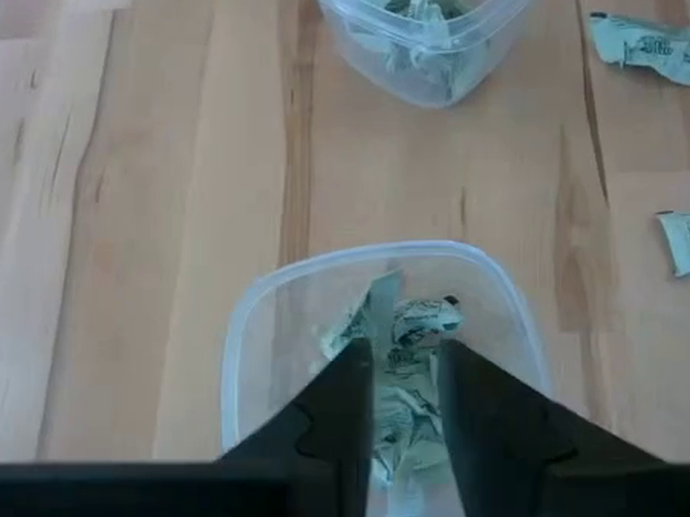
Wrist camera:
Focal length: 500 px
- lateral and vertical fingertip move to the green-and-white packet at pixel (x=684, y=52): 11.9 cm to the right / 7.2 cm up.
- the green-and-white packet at pixel (x=684, y=52) depth from viewpoint: 19.7 cm.
